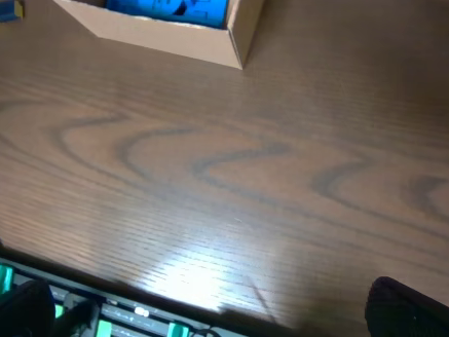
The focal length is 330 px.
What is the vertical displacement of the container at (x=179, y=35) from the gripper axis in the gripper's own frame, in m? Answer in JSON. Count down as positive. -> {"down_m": -0.066}
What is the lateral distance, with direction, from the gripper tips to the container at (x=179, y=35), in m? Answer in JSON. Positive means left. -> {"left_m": 0.029}
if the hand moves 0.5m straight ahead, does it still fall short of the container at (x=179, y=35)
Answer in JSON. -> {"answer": false}
